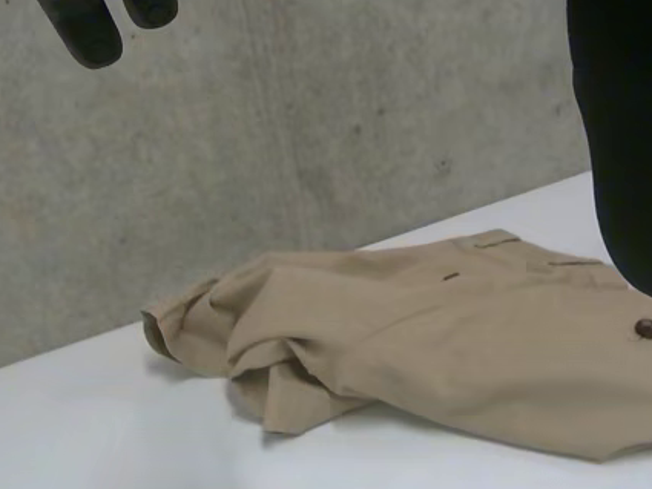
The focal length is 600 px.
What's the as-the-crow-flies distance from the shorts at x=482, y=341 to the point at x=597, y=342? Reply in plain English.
77 millimeters
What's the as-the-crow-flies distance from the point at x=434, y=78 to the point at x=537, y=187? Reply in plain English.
240 millimeters
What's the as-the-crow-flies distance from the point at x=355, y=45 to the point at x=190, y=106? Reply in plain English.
214 millimeters
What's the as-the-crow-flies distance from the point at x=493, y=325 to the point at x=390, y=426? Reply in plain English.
111 millimeters
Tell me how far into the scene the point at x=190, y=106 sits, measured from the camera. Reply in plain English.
The point at x=190, y=106 sits about 680 millimeters away.
